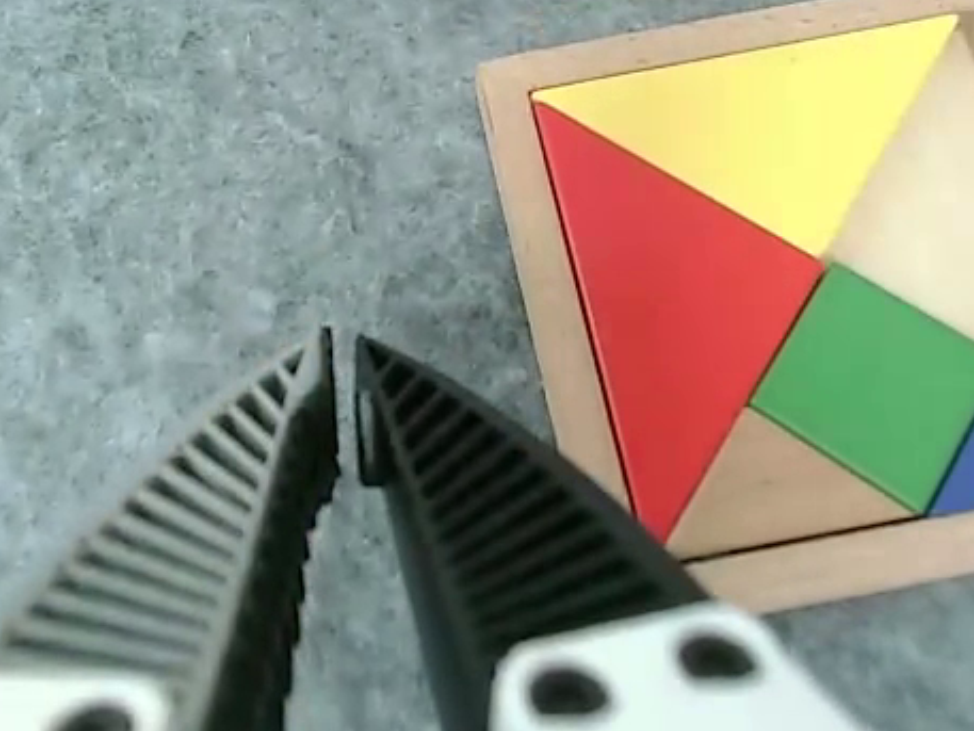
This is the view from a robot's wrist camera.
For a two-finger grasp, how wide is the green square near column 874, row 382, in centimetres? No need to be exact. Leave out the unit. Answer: 3
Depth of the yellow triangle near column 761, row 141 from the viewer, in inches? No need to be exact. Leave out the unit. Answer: 8
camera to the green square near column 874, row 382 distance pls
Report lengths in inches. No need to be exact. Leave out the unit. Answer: 7
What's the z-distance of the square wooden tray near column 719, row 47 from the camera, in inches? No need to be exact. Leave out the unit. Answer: 8
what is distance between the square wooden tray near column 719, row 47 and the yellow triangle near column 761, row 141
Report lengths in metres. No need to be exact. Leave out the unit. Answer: 0.02
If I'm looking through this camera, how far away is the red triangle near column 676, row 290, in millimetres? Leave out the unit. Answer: 183
